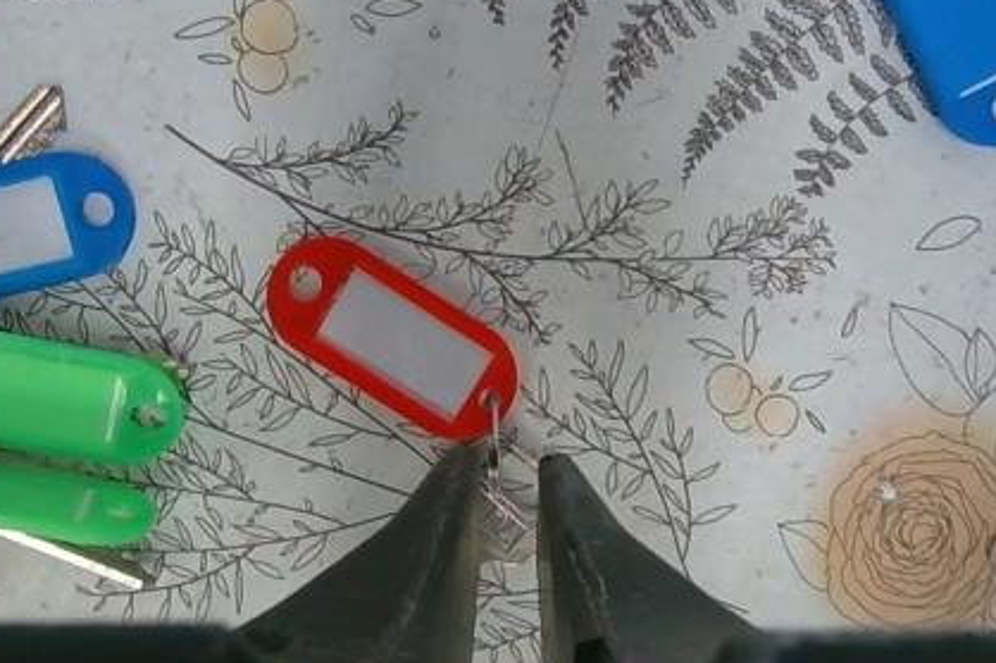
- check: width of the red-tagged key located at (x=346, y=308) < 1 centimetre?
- no
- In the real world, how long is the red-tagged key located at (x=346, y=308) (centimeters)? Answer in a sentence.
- It's 5 centimetres long.
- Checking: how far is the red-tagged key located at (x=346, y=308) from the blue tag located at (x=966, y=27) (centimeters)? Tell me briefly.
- ~12 centimetres
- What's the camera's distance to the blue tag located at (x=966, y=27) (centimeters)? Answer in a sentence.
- I'd estimate 16 centimetres.
